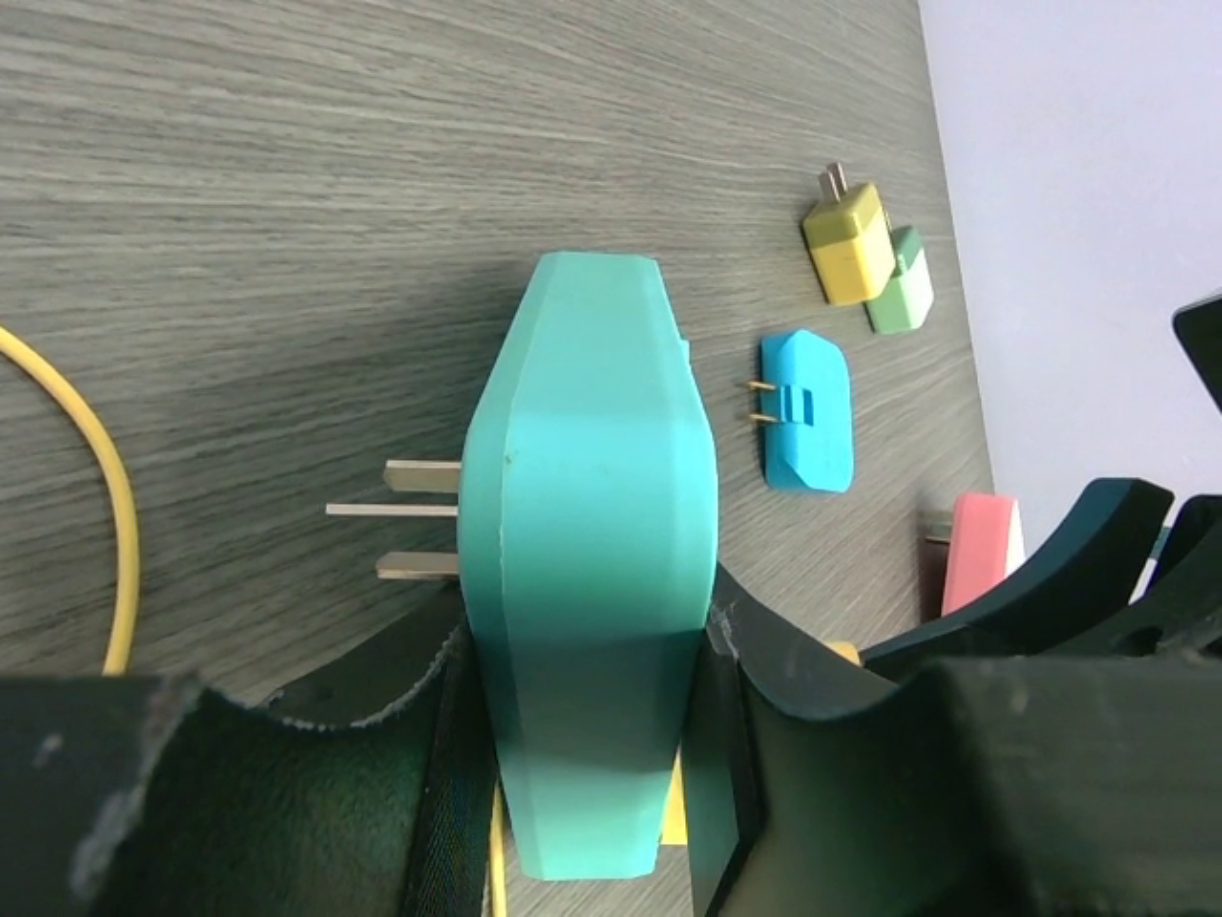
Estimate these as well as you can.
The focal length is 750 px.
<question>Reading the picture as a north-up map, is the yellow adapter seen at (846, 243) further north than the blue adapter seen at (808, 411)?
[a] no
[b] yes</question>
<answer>b</answer>
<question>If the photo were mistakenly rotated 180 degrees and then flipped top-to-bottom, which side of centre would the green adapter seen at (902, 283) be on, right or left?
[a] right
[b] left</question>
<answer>b</answer>
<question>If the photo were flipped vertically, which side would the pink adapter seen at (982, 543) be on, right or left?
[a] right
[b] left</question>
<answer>a</answer>
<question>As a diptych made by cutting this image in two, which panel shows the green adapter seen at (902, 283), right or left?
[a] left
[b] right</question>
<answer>b</answer>
